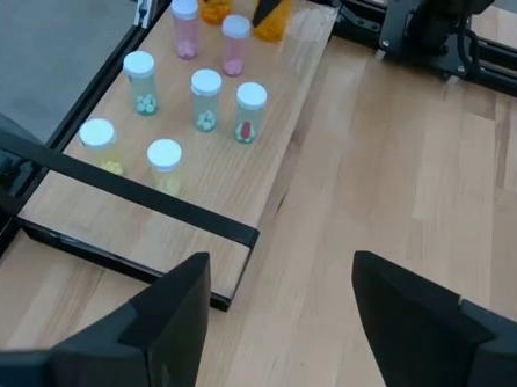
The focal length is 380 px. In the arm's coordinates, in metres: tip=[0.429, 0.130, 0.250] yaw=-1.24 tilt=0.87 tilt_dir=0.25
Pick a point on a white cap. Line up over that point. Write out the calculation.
White cap: at (252, 93)
Going straight down, the gripper lands at: (236, 367)
Error right in the image ≈ 0.001 m
Error up in the image ≈ 0.214 m
Image right, in the arm's axes = (cos(yaw), sin(yaw)) = (cos(-1.24), sin(-1.24)) = (0.325, -0.946)
Image up, in the arm's axes = (-sin(yaw), cos(yaw)) = (0.946, 0.325)
Move = error right × image right + error up × image up = 0.001 × (0.325, -0.946) + 0.214 × (0.946, 0.325) = (0.203, 0.069) m
New position = tip + move = (0.429, 0.130) + (0.203, 0.069) = (0.632, 0.199) m
Length of the move = √(0.203² + 0.069²) = 0.214 m
Lined up already (within 0.02 m)? 0.214 ≥ 0.02, so no
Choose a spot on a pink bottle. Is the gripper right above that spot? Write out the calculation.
Pink bottle: at (237, 27)
Going straight down, the gripper lands at: (236, 367)
Error right in the image ≈ -0.015 m
Error up in the image ≈ 0.297 m
Image right, in the arm's axes = (cos(yaw), sin(yaw)) = (cos(-1.24), sin(-1.24)) = (0.325, -0.946)
Image up, in the arm's axes = (-sin(yaw), cos(yaw)) = (0.946, 0.325)
Move = error right × image right + error up × image up = -0.015 × (0.325, -0.946) + 0.297 × (0.946, 0.325) = (0.276, 0.111) m
New position = tip + move = (0.429, 0.130) + (0.276, 0.111) = (0.705, 0.241) m
Length of the move = √(0.276² + 0.111²) = 0.297 m
Lined up (within 0.02 m)? 0.297 ≥ 0.02, so no
